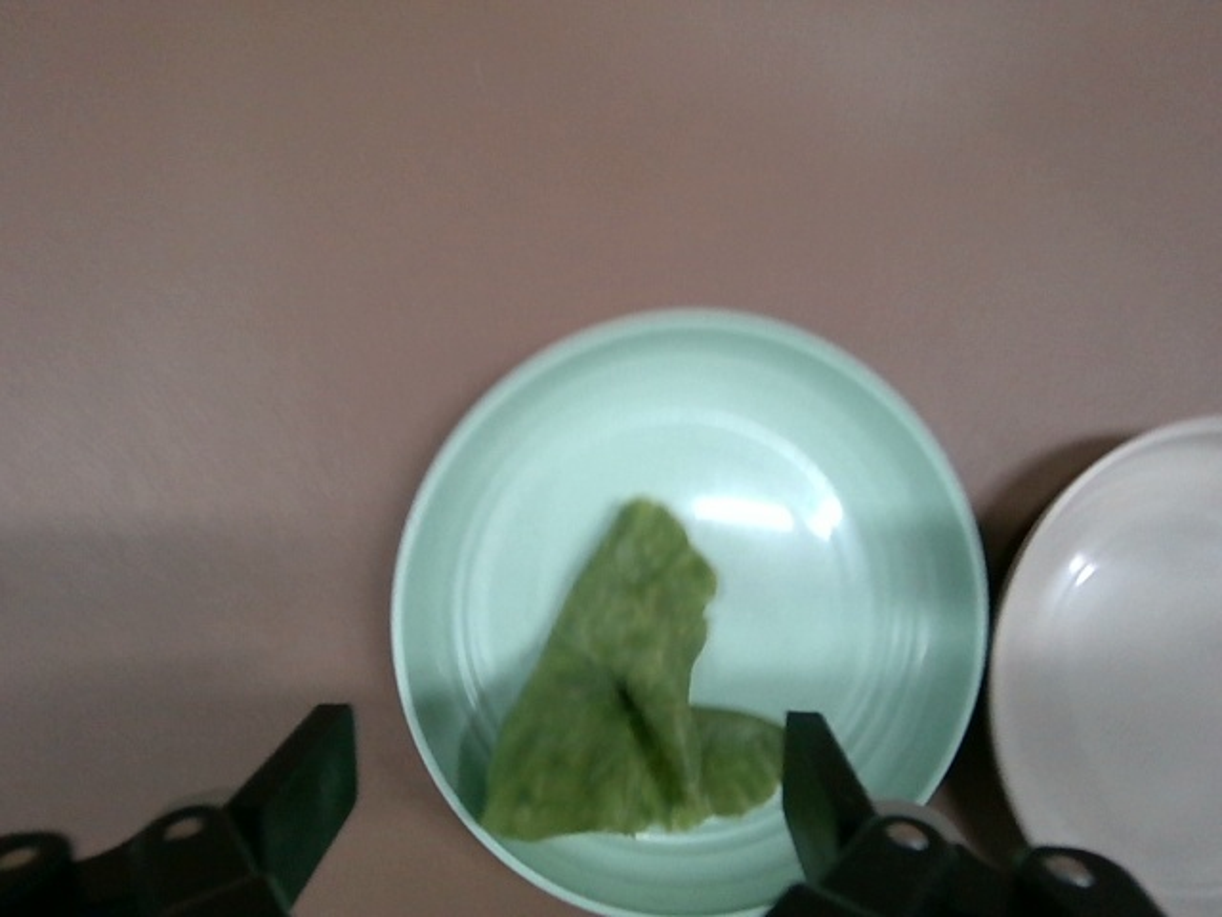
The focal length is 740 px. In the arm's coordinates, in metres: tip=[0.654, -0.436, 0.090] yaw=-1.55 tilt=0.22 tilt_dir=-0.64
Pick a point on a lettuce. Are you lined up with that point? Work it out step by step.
Lettuce: at (621, 717)
Where the gripper would land: (555, 682)
Gap right in the image: about 0.021 m
Gap up in the image: about -0.011 m
Image right, in the arm's axes = (cos(yaw), sin(yaw)) = (cos(-1.55), sin(-1.55)) = (0.021, -1.000)
Image up, in the arm's axes = (-sin(yaw), cos(yaw)) = (1.000, 0.021)
Move = gap right * image right + gap up * image up = 0.021 * (0.021, -1.000) + (-0.011) * (1.000, 0.021) = (-0.011, -0.021) m
Goal = tip + move = (0.654, -0.436) + (-0.011, -0.021) = (0.643, -0.457) m
Distance to move = sqrt((-0.011)^2 + (-0.021)^2) = 0.024 m
Lined up (within 0.02 m)? 0.024 >= 0.02, so no
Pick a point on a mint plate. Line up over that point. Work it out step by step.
Mint plate: at (871, 449)
Where the gripper would land: (555, 682)
Gap right in the image: about 0.112 m
Gap up in the image: about 0.074 m
Image right, in the arm's axes = (cos(yaw), sin(yaw)) = (cos(-1.55), sin(-1.55)) = (0.021, -1.000)
Image up, in the arm's axes = (-sin(yaw), cos(yaw)) = (1.000, 0.021)
Move = gap right * image right + gap up * image up = 0.112 * (0.021, -1.000) + 0.074 * (1.000, 0.021) = (0.076, -0.110) m
Goal = tip + move = (0.654, -0.436) + (0.076, -0.110) = (0.730, -0.546) m
Distance to move = sqrt(0.076^2 + (-0.110)^2) = 0.134 m
Already lined up (within 0.02 m)? 0.134 >= 0.02, so no
